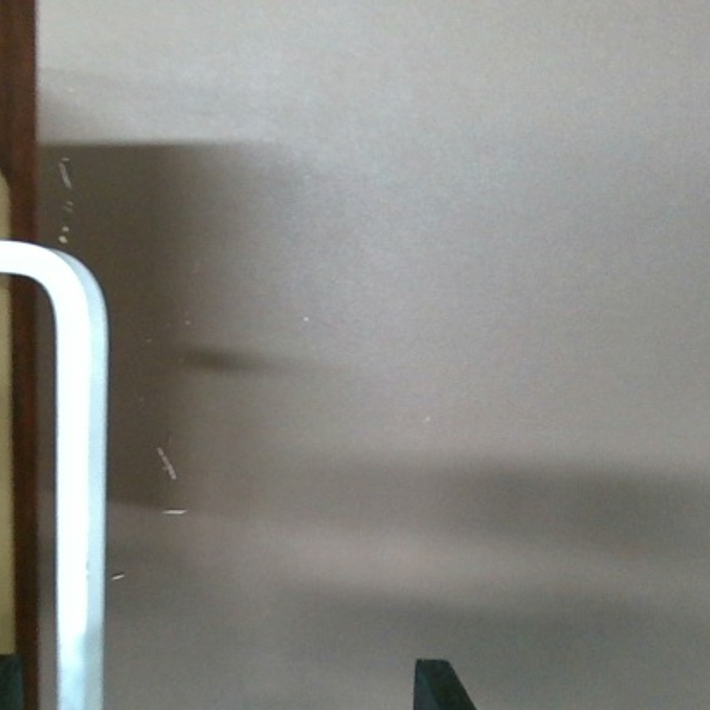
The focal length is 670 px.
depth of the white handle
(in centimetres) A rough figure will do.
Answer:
15 cm
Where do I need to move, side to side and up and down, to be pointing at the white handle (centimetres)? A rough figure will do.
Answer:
left: 3 cm / up: 9 cm
